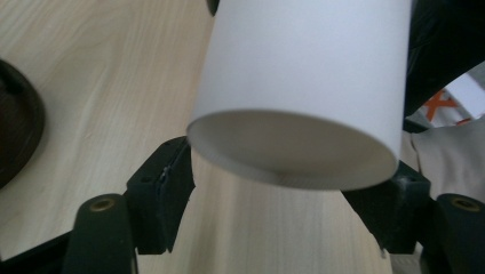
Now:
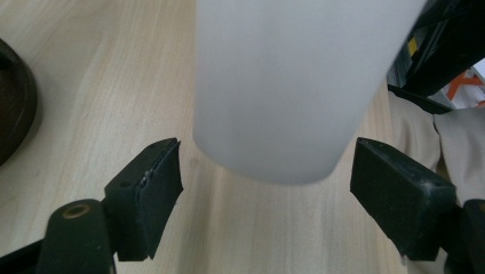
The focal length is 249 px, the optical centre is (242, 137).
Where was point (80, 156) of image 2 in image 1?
[83, 173]
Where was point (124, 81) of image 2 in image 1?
[125, 104]
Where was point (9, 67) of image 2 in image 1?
[21, 92]
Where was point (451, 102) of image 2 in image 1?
[430, 123]
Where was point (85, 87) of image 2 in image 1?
[89, 109]
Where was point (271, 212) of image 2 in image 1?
[263, 224]
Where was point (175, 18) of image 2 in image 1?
[172, 48]
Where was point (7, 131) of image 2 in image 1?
[17, 150]
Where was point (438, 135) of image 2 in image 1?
[416, 152]
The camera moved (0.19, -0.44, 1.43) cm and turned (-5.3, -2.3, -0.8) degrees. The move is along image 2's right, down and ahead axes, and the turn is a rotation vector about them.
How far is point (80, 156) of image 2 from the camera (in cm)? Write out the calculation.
In image 1: (83, 173)
Lens distortion: small
Without the rotation = (83, 173) rotated by (5.3, 2.3, 0.8) degrees = (98, 147)
Shift in x = 98 - 80 = 18 px
Pixels from centre = 98 - 242 = -144 px
Depth = (focal length * move right - pixels from centre * move ahead) / shift = (249 * 0.19 - (-144) * 1.43) / 18 = (47.31 - (-205.92)) / 18 = 253.23 / 18 = 14.1 cm
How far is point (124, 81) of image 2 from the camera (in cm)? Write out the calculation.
In image 1: (125, 104)
Lens distortion: small
Without the rotation = (125, 104) rotated by (5.3, 2.3, 0.8) degrees = (136, 79)
Shift in x = 136 - 124 = 12 px
Pixels from centre = 136 - 242 = -106 px
Depth = (focal length * move right - pixels from centre * move ahead) / shift = (249 * 0.19 - (-106) * 1.43) / 12 = (47.31 - (-151.58)) / 12 = 198.89 / 12 = 16.6 cm
